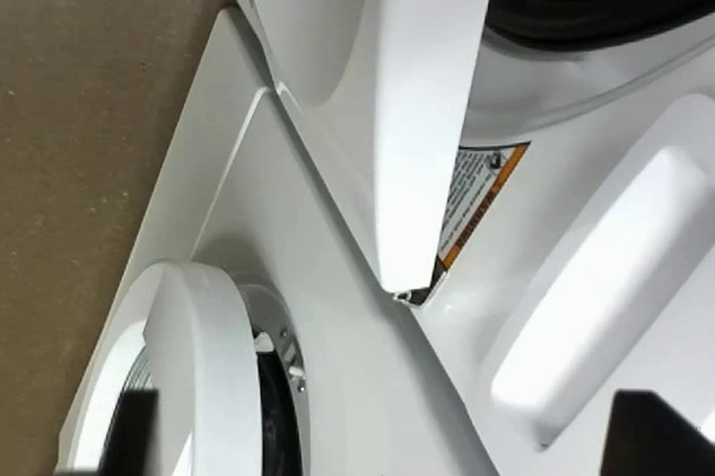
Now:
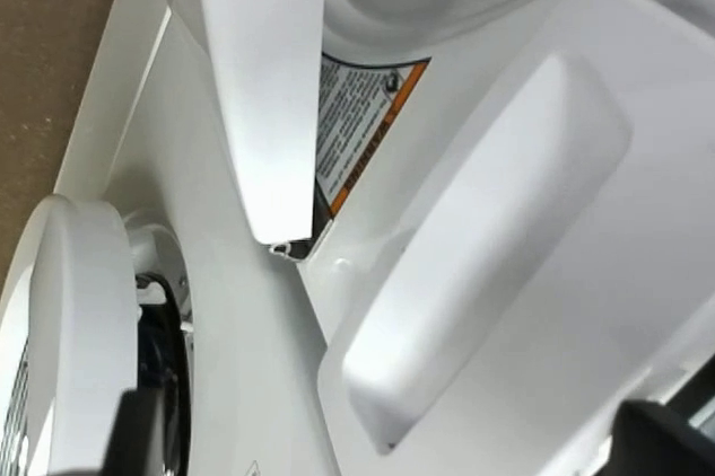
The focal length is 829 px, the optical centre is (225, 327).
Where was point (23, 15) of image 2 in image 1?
[107, 100]
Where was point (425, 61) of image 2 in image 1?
[525, 144]
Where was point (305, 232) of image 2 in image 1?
[426, 282]
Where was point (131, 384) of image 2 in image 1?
[257, 417]
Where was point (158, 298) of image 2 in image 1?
[267, 346]
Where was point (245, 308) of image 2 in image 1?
[359, 350]
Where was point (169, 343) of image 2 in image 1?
[275, 386]
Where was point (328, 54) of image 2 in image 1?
hidden
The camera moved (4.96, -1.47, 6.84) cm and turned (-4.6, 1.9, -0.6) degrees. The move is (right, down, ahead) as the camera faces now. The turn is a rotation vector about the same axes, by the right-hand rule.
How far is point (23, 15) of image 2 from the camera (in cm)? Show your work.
In image 1: (107, 100)
Lens distortion: small
Without the rotation = (107, 100) rotated by (4.6, -1.9, 0.6) degrees = (78, 24)
Disparity in x = 78 - 23 = 55 px
Pixels from centre = 78 - 225 = -147 px
Depth = (focal length · move right - pixels from centre · move ahead) / disparity = (829 · 4.96 - (-147) · 6.84) / 55 = (4111.84 - (-1005.48)) / 55 = 5117.32 / 55 = 93.0 cm
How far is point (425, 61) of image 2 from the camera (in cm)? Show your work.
In image 1: (525, 144)
Lens distortion: small
Without the rotation = (525, 144) rotated by (4.6, -1.9, 0.6) degrees = (502, 78)
Disparity in x = 502 - 425 = 77 px
Pixels from centre = 502 - 225 = 277 px
Depth = (focal length · move right - pixels from centre · move ahead) / disparity = (829 · 4.96 - 277 · 6.84) / 77 = (4111.84 - 1894.68) / 77 = 2217.16 / 77 = 28.8 cm
